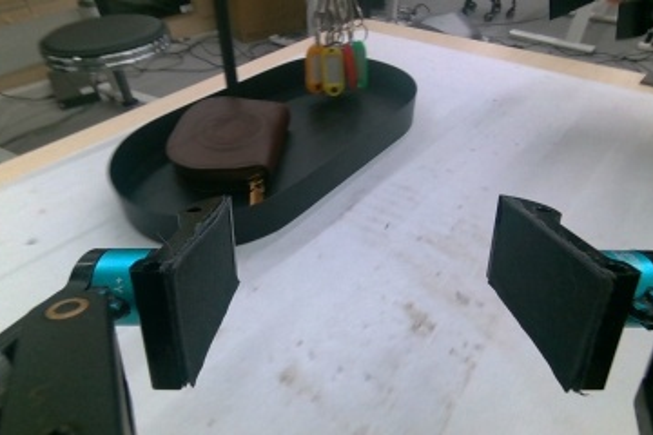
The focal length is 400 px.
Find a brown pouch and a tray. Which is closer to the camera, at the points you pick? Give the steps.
Brown pouch: pixel (231, 131), depth: about 31.4 cm
Tray: pixel (345, 127), depth: about 37.5 cm
Depths: 31.4 < 37.5
Closer: brown pouch
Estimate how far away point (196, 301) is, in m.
0.081
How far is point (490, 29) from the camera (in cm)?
258.9
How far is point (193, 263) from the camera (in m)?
0.080
